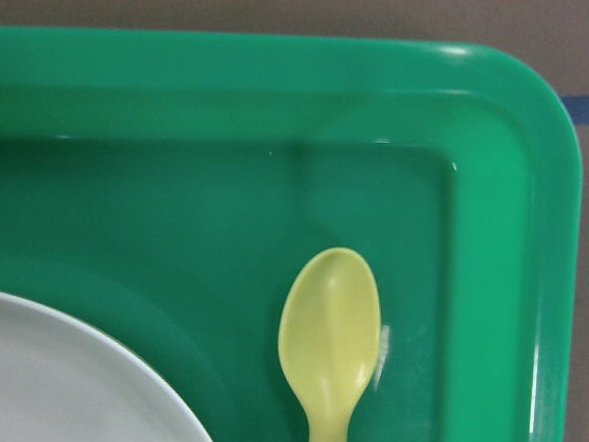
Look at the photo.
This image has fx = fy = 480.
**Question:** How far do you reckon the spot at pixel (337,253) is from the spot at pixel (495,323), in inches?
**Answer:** 2.4 in

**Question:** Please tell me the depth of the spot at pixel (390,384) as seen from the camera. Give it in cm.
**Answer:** 16.7 cm

